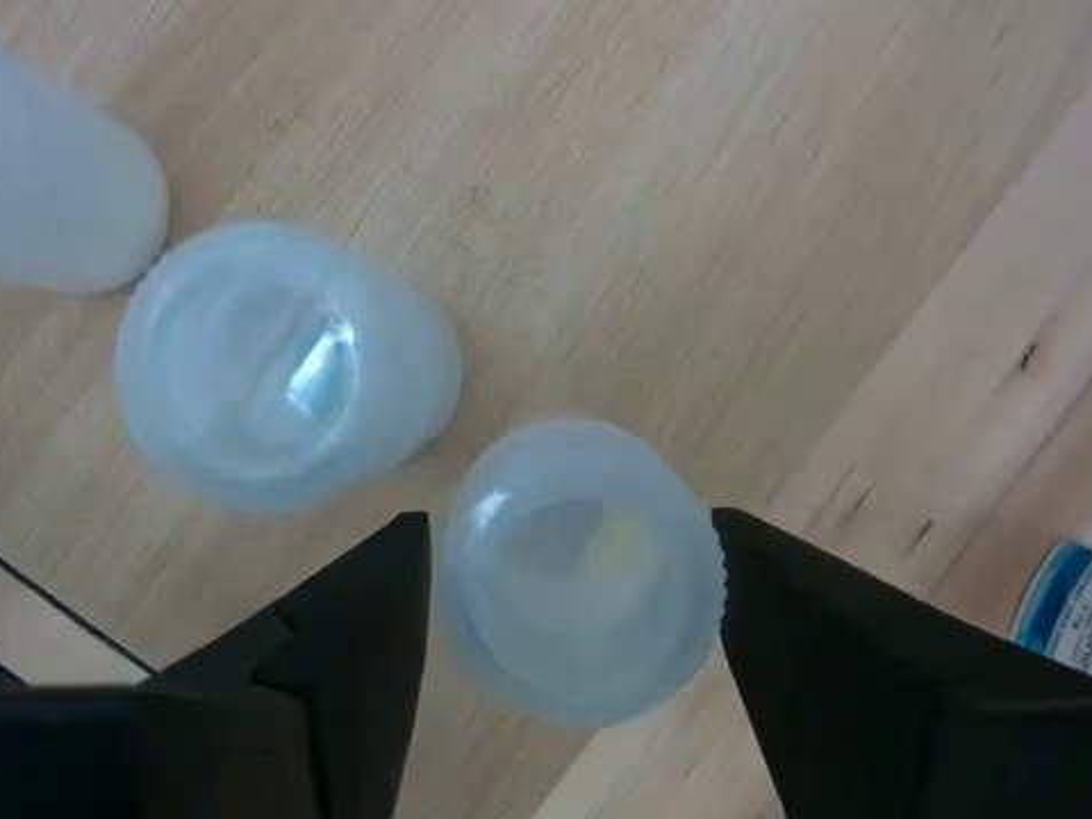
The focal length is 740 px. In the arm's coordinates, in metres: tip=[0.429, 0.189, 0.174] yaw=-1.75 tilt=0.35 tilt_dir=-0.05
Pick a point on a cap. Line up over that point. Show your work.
Cap: pixel (699, 572)
Where the gripper would land: (562, 518)
Offset right in the picture ≈ 0.018 m
Offset up in the picture ≈ -0.002 m
Picture right, in the arm's axes = (cos(yaw), sin(yaw)) = (cos(-1.75), sin(-1.75)) = (-0.178, -0.984)
Picture up, in the arm's axes = (-sin(yaw), cos(yaw)) = (0.984, -0.178)
Move = offset right · picture right + offset up · picture up = 0.018 · (-0.178, -0.984) + (-0.002) · (0.984, -0.178) = (-0.005, -0.017) m
Target = tip + move = (0.429, 0.189) + (-0.005, -0.017) = (0.424, 0.172) m
Length of the move = √((-0.005)² + (-0.017)²) = 0.018 m
Lined up already (within 0.02 m)? 0.018 < 0.02, so yes
